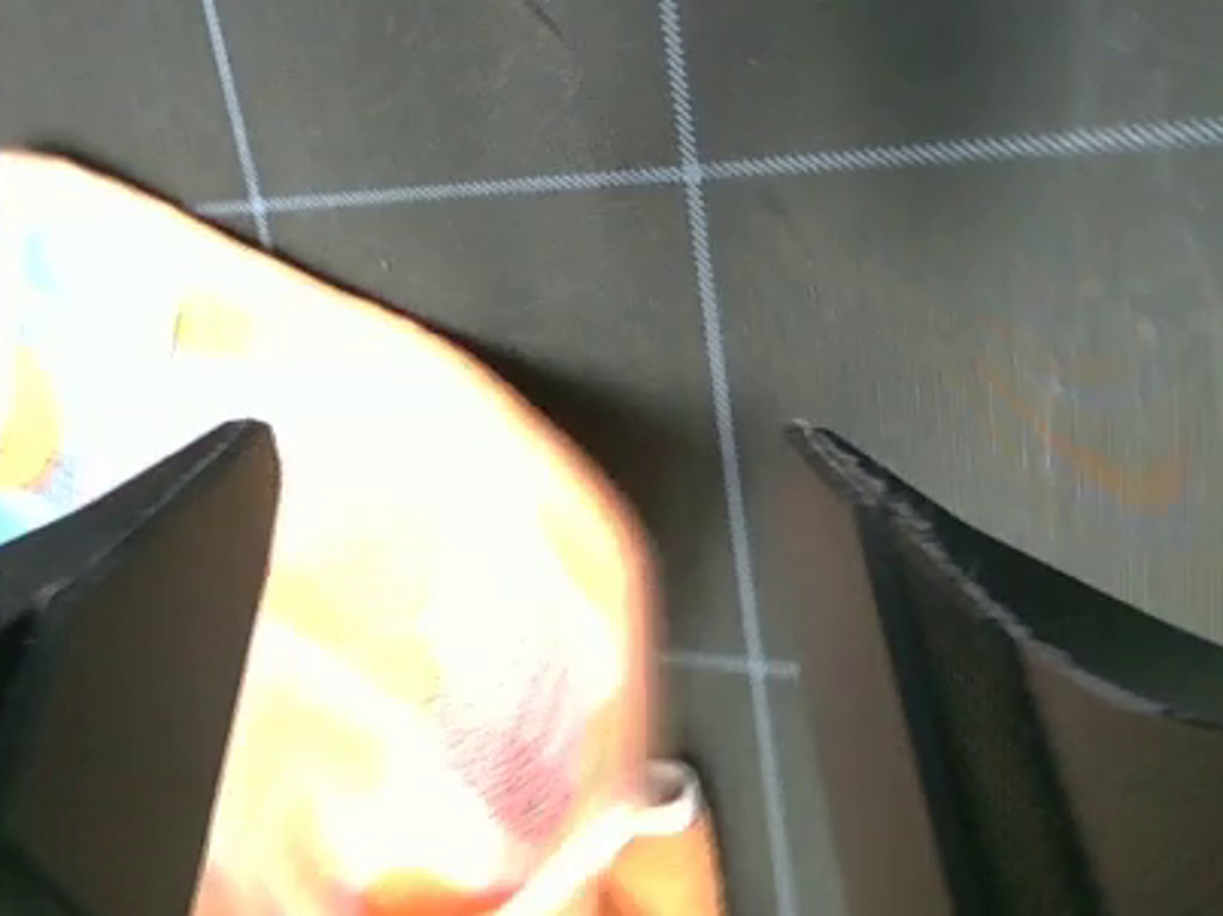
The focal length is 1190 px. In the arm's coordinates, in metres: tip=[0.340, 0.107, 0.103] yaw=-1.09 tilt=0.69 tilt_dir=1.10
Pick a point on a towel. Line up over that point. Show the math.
Towel: at (453, 841)
Going straight down, the gripper lands at: (737, 265)
Error right in the image ≈ -0.057 m
Error up in the image ≈ -0.148 m
Image right, in the arm's axes = (cos(yaw), sin(yaw)) = (cos(-1.09), sin(-1.09)) = (0.462, -0.887)
Image up, in the arm's axes = (-sin(yaw), cos(yaw)) = (0.887, 0.462)
Move = error right · image right + error up · image up = -0.057 · (0.462, -0.887) + (-0.148) · (0.887, 0.462) = (-0.158, -0.018) m
Goal = tip + move = (0.340, 0.107) + (-0.158, -0.018) = (0.182, 0.089) m
Length of the move = √((-0.158)² + (-0.018)²) = 0.159 m
Lined up to begin with (within 0.02 m)? 0.159 ≥ 0.02, so no
